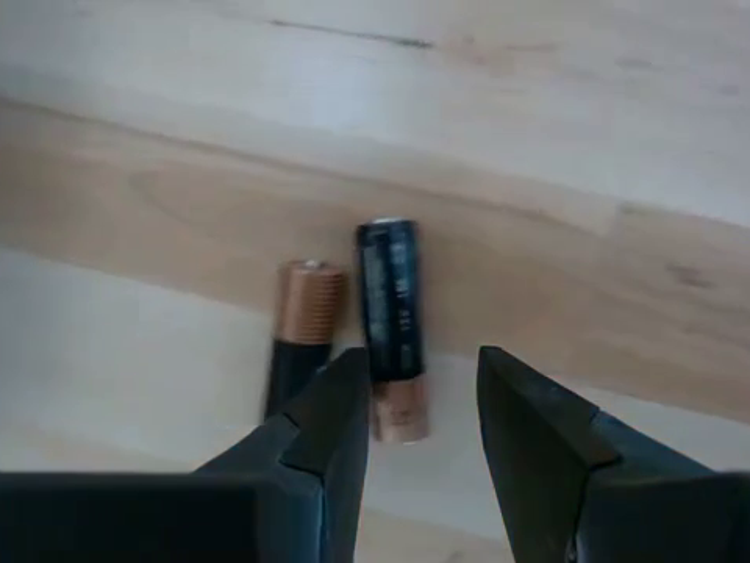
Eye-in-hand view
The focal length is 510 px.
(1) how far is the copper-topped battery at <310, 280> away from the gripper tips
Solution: 1.2 inches away.
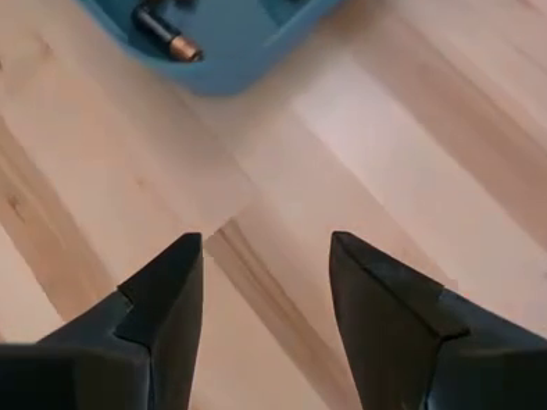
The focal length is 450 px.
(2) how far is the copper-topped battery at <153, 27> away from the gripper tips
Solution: 7.5 inches away.
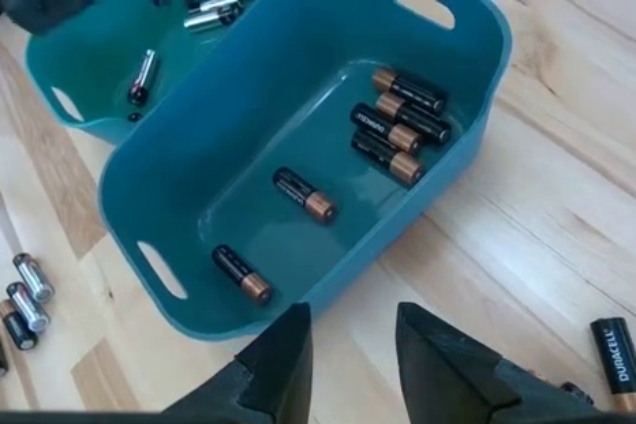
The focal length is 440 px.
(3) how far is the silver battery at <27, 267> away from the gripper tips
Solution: 13.5 inches away.
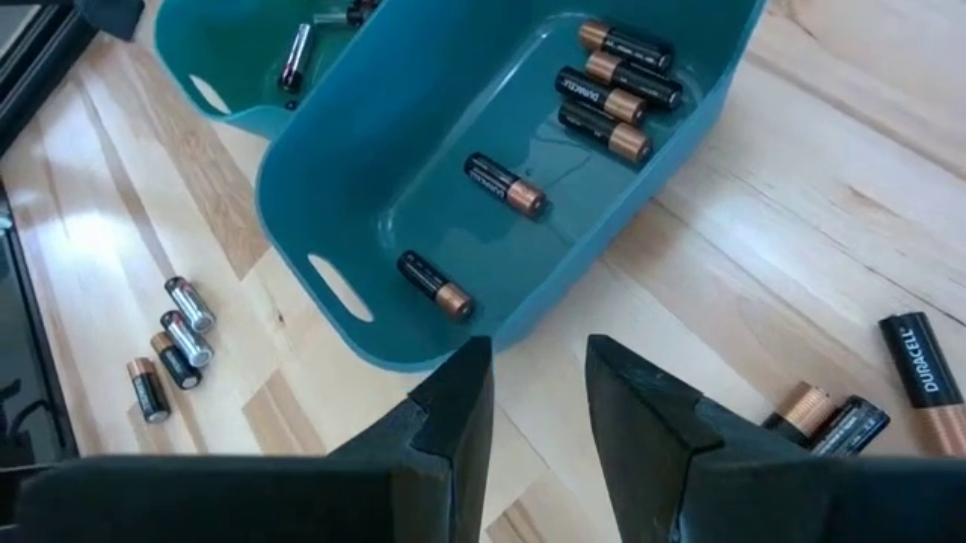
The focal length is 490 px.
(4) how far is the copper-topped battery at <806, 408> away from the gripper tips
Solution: 5.1 inches away.
